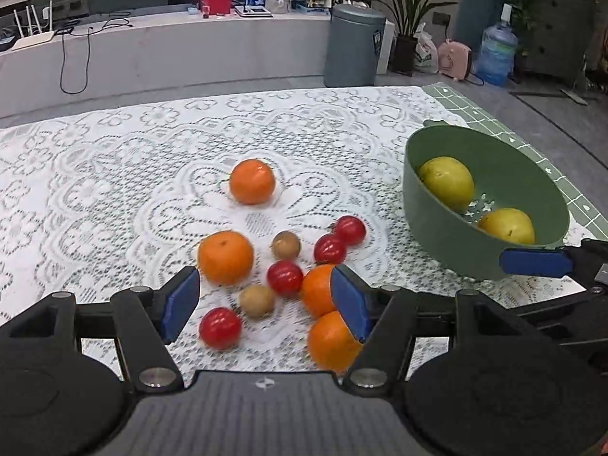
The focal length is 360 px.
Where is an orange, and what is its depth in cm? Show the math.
Location: (225, 257)
Endpoints: (196, 258), (254, 258)
Size in the image = 254 - 196 = 58 px
Physical size ≈ 4.7 cm
Depth = focal length * physical size / size in the image = 360 * 4.7 / 58 = 29.2 cm
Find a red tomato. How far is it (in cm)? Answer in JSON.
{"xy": [220, 328], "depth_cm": 24.1}
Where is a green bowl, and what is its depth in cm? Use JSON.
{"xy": [431, 232], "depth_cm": 29.5}
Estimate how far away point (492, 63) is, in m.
1.968
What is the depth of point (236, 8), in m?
1.591
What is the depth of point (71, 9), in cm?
138.5
